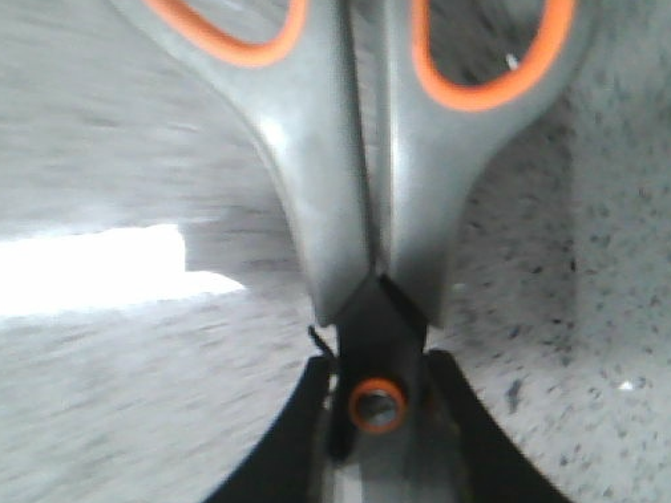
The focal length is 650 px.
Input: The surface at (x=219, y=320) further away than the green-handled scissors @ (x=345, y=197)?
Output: This photo doesn't show any green-handled scissors.
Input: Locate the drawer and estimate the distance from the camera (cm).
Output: I'd need a view that shows the drawer, and this one doesn't.
